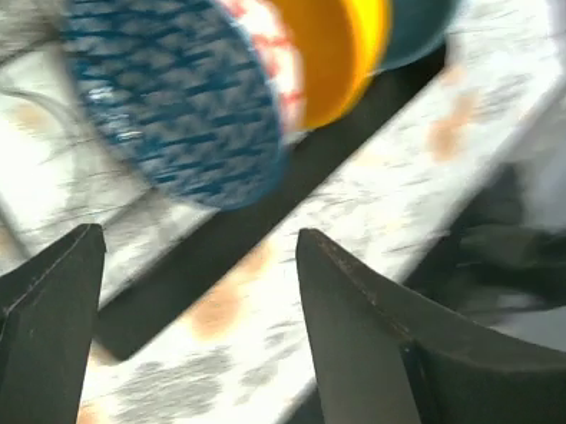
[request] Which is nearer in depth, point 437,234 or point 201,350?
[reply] point 201,350
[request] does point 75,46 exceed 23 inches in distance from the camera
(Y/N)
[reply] N
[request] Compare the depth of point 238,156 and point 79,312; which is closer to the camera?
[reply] point 79,312
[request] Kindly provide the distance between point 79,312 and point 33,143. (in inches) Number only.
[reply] 6.5
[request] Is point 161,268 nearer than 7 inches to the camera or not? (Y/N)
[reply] N
